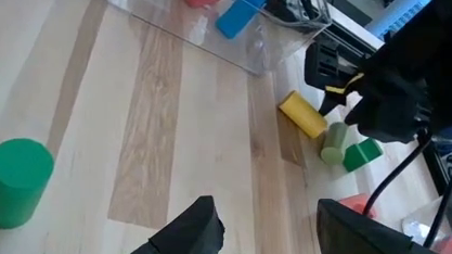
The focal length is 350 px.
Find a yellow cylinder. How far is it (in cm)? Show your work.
Location: (295, 106)
Opposite edges: (285, 97), (321, 132)
Size in the image = √((321 − 285)² + (132 − 97)²) = 50 px
True size ≈ 6.3 cm
Depth = focal length × true size ÷ size in the image = 350 × 6.3 ÷ 50 = 44.1 cm
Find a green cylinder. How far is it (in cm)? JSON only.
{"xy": [21, 161], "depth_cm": 18.2}
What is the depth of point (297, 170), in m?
0.41
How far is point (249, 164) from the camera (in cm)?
36.9
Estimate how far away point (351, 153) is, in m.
0.47
